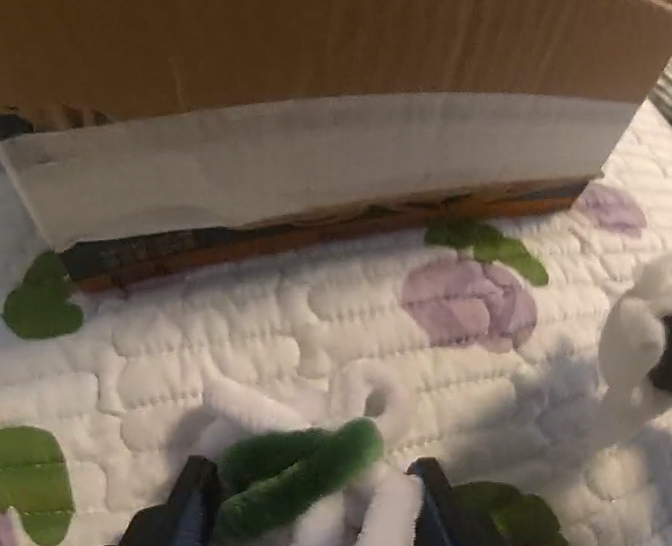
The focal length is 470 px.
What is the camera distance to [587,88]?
132mm

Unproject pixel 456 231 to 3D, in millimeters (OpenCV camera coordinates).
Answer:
(46, -17, 176)

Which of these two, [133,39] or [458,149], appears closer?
[133,39]

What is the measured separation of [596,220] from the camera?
19.8 centimetres

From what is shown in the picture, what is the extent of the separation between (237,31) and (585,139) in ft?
0.43

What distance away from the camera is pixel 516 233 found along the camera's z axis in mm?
182

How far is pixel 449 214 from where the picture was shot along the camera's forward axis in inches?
6.75

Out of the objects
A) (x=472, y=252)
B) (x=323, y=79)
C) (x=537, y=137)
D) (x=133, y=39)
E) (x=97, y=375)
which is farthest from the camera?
(x=472, y=252)

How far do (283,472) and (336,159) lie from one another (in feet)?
0.27

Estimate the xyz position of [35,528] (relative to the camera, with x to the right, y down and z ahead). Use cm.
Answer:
(-8.1, 6.5, 9.3)

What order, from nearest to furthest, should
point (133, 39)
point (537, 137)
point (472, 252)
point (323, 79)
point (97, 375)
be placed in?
point (133, 39) → point (323, 79) → point (97, 375) → point (537, 137) → point (472, 252)

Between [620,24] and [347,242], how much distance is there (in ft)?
0.40

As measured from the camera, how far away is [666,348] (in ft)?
0.30

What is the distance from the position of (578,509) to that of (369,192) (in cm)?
11.3

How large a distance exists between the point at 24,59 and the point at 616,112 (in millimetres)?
181

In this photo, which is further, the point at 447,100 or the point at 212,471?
the point at 447,100

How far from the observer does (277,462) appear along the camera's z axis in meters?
0.09

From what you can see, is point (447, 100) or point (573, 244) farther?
point (573, 244)

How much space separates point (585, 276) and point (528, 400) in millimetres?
70

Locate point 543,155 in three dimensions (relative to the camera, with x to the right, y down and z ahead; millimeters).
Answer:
(75, -45, 156)

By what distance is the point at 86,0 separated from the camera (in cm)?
7.0

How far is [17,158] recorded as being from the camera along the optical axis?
3.62 inches

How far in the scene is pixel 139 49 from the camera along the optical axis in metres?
0.08
